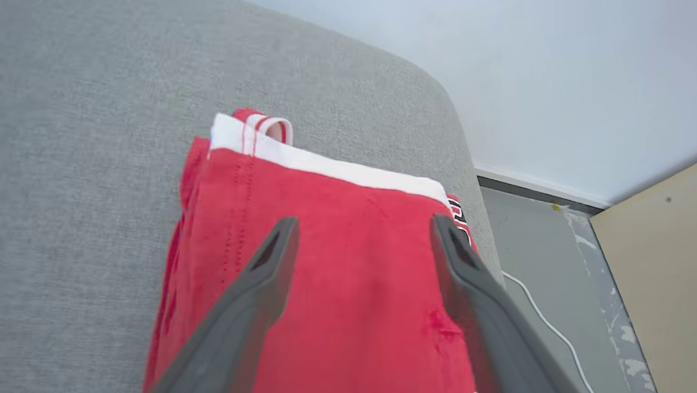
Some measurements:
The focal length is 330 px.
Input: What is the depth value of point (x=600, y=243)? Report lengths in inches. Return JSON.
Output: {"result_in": 37.3}
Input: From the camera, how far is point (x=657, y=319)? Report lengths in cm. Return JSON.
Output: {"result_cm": 75.4}
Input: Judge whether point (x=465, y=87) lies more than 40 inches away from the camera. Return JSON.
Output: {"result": false}
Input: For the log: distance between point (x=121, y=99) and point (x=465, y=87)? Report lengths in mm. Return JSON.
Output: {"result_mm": 539}
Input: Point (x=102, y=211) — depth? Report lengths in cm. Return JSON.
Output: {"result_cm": 17.9}
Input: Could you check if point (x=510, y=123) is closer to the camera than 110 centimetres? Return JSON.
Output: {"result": true}
